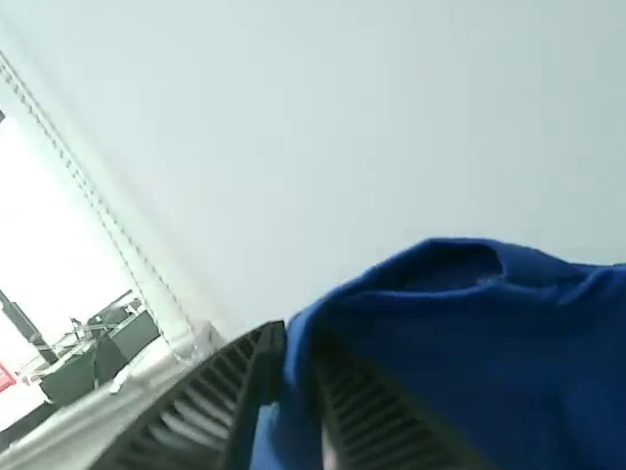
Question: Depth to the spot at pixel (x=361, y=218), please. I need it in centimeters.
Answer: ~52.3 cm

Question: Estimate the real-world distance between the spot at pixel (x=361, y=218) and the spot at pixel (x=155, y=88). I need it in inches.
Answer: ~9.8 in

